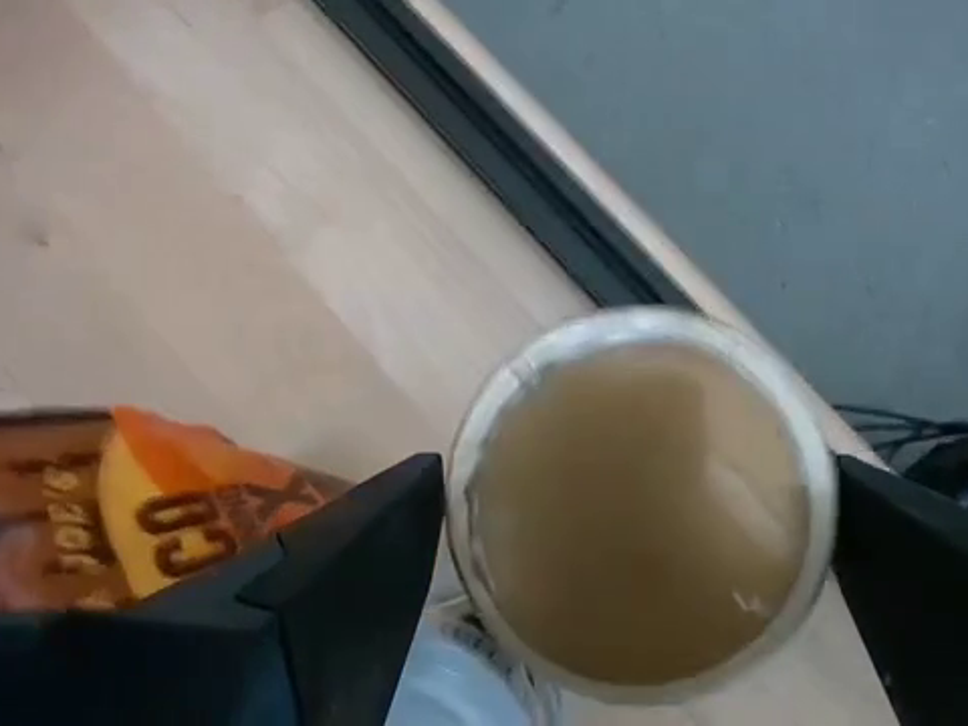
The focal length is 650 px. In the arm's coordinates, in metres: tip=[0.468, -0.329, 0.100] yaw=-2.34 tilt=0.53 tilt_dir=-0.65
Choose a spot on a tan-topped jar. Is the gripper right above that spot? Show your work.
Tan-topped jar: at (640, 513)
Going straight down, the gripper lands at: (633, 478)
Error right in the image ≈ 0.001 m
Error up in the image ≈ -0.005 m
Image right, in the arm's axes = (cos(yaw), sin(yaw)) = (cos(-2.34), sin(-2.34)) = (-0.696, -0.718)
Image up, in the arm's axes = (-sin(yaw), cos(yaw)) = (0.718, -0.696)
Move = error right * image right + error up * image up = 0.001 * (-0.696, -0.718) + (-0.005) * (0.718, -0.696) = (-0.004, 0.003) m
Goal = tip + move = (0.468, -0.329) + (-0.004, 0.003) = (0.464, -0.326) m
Distance to move = sqrt((-0.004)^2 + 0.003^2) = 0.005 m
Lined up (within 0.02 m)? 0.005 < 0.02, so yes
